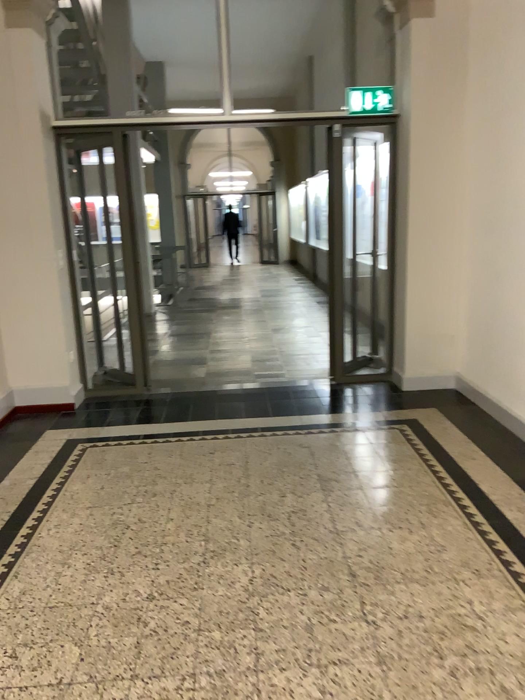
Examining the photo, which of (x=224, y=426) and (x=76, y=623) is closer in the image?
(x=76, y=623)

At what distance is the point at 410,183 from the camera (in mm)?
4434

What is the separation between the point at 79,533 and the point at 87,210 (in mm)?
2905

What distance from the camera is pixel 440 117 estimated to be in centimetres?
433

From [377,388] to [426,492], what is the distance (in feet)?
5.94

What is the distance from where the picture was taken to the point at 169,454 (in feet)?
12.0

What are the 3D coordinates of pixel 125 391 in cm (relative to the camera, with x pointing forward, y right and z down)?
(490, -116, 36)

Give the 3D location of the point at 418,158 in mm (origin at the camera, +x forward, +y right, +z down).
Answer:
(4383, 1165, -1425)

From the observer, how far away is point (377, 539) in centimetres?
261

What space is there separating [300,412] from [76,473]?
1.67m

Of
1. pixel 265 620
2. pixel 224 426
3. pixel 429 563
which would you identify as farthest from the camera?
pixel 224 426

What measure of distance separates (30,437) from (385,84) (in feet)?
12.5

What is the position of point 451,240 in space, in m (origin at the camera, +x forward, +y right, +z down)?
(4.52, 1.46, -0.83)

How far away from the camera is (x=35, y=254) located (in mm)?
4395

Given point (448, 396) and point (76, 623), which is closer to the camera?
point (76, 623)

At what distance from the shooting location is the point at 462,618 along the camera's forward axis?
210 cm

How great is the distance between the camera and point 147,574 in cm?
241

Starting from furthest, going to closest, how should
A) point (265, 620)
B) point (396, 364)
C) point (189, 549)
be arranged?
point (396, 364)
point (189, 549)
point (265, 620)

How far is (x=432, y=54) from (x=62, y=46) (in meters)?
2.74

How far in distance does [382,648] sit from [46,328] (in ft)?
11.5

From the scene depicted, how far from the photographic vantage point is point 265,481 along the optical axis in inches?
127

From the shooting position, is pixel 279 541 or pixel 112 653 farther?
pixel 279 541

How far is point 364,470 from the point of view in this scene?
332cm
